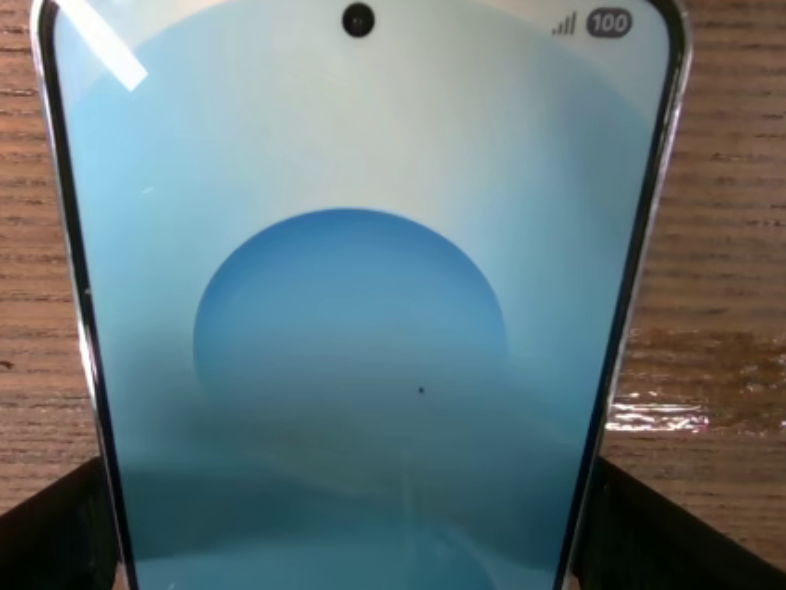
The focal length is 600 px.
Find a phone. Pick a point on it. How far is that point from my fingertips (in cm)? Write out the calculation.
Where the fingertips would meet: at (347, 487), depth ≈ 9.5 cm
Phone: at (362, 136), depth ≈ 6.7 cm
Ahead = object depth − fingertip depth = 6.7 − 9.5 = -2.8 cm
Right of the fingertips ≈ 0.2 cm
Down from the fingertips ≈ -4.9 cm
Straight-line distance = √(ahead² + right² + down²) = √((-2.8)² + 0.2² + (-4.9)²) = 5.6 cm
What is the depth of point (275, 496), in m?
0.087
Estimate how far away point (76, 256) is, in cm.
7.4
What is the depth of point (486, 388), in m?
0.079
